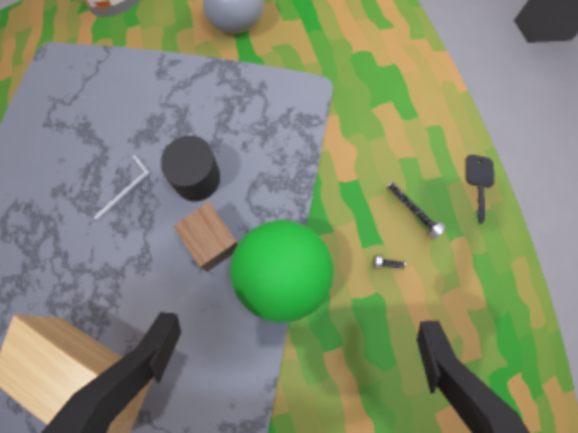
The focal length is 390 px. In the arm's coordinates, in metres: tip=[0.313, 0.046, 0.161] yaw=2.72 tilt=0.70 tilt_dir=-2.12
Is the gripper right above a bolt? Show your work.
Bolt: pixel (386, 263)
Going straight down, the gripper lands at: (290, 325)
Error right in the picture ≈ 0.069 m
Error up in the picture ≈ 0.046 m
Picture right, in the arm's axes = (cos(yaw), sin(yaw)) = (cos(2.72), sin(2.72)) = (-0.912, 0.409)
Picture up, in the arm's axes = (-sin(yaw), cos(yaw)) = (-0.409, -0.912)
Move = error right · picture right + error up · picture up = 0.069 · (-0.912, 0.409) + 0.046 · (-0.409, -0.912) = (-0.082, -0.014) m
Goal = tip + move = (0.313, 0.046) + (-0.082, -0.014) = (0.231, 0.032) m
Length of the move = √((-0.082)² + (-0.014)²) = 0.083 m
Lined up (within 0.02 m)? 0.083 ≥ 0.02, so no
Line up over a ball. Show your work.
Ball: pixel (281, 272)
Going straight down, the gripper lands at: (290, 325)
Error right in the picture ≈ -0.008 m
Error up in the picture ≈ 0.032 m
Picture right, in the arm's axes = (cos(yaw), sin(yaw)) = (cos(2.72), sin(2.72)) = (-0.912, 0.409)
Picture up, in the arm's axes = (-sin(yaw), cos(yaw)) = (-0.409, -0.912)
Move = error right · picture right + error up · picture up = -0.008 · (-0.912, 0.409) + 0.032 · (-0.409, -0.912) = (-0.006, -0.032) m
Goal = tip + move = (0.313, 0.046) + (-0.006, -0.032) = (0.307, 0.014) m
Length of the move = √((-0.006)² + (-0.032)²) = 0.033 m
Lined up to begin with (within 0.02 m)? 0.033 ≥ 0.02, so no
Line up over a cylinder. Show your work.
Cylinder: pixel (191, 167)
Going straight down, the gripper lands at: (290, 325)
Error right in the picture ≈ -0.073 m
Error up in the picture ≈ 0.103 m
Picture right, in the arm's axes = (cos(yaw), sin(yaw)) = (cos(2.72), sin(2.72)) = (-0.912, 0.409)
Picture up, in the arm's axes = (-sin(yaw), cos(yaw)) = (-0.409, -0.912)
Move = error right · picture right + error up · picture up = -0.073 · (-0.912, 0.409) + 0.103 · (-0.409, -0.912) = (0.024, -0.124) m
Goal = tip + move = (0.313, 0.046) + (0.024, -0.124) = (0.337, -0.078) m
Length of the move = √(0.024² + (-0.124)²) = 0.126 m
Lined up to begin with (within 0.02 m)? 0.126 ≥ 0.02, so no
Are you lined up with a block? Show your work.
Block: pixel (207, 237)
Going straight down, the gripper lands at: (290, 325)
Error right in the picture ≈ -0.059 m
Error up in the picture ≈ 0.057 m
Picture right, in the arm's axes = (cos(yaw), sin(yaw)) = (cos(2.72), sin(2.72)) = (-0.912, 0.409)
Picture up, in the arm's axes = (-sin(yaw), cos(yaw)) = (-0.409, -0.912)
Move = error right · picture right + error up · picture up = -0.059 · (-0.912, 0.409) + 0.057 · (-0.409, -0.912) = (0.030, -0.076) m
Goal = tip + move = (0.313, 0.046) + (0.030, -0.076) = (0.343, -0.030) m
Length of the move = √(0.030² + (-0.076)²) = 0.082 m
Lined up (within 0.02 m)? 0.082 ≥ 0.02, so no
